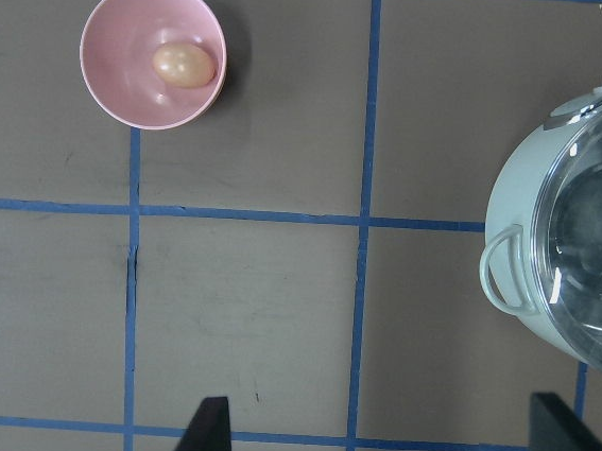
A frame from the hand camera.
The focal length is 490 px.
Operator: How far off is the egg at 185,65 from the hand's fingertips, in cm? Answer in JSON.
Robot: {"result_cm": 40.1}
